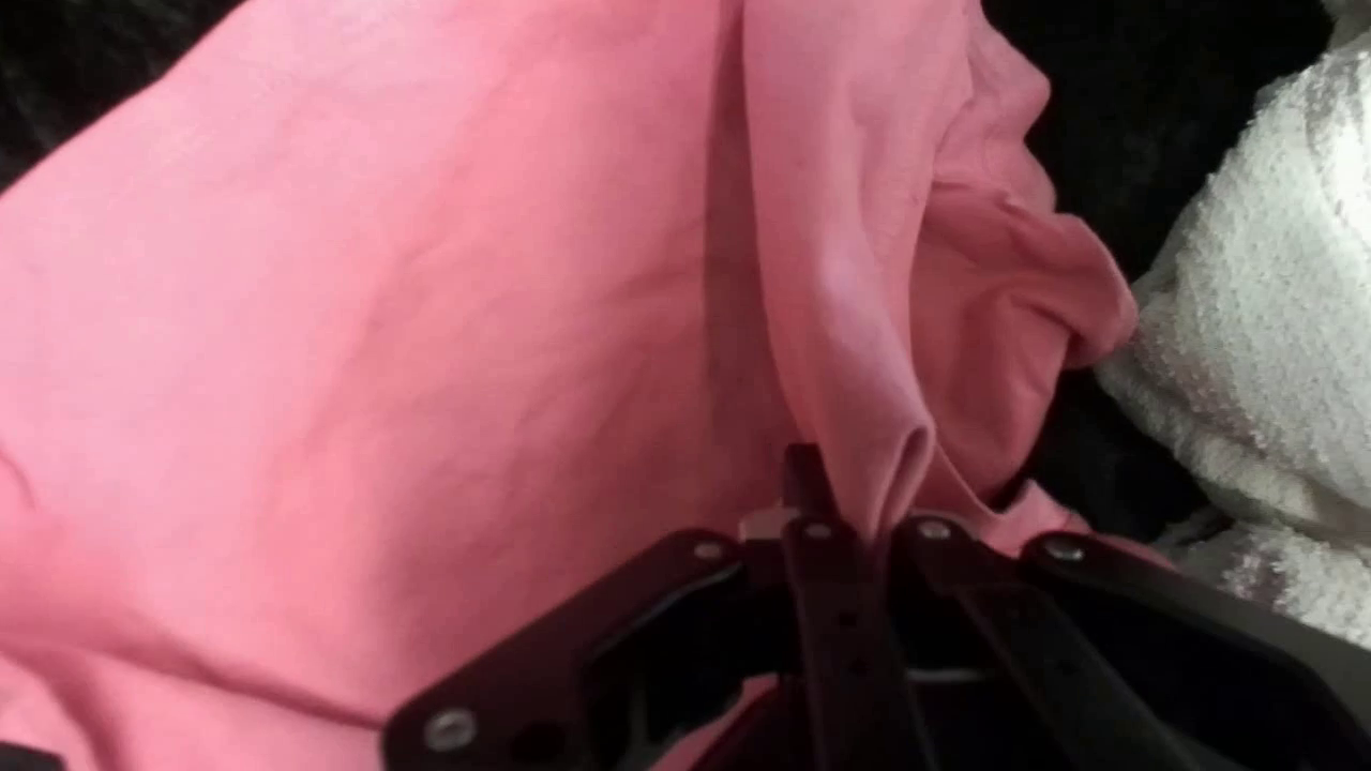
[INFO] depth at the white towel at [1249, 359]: 181 millimeters
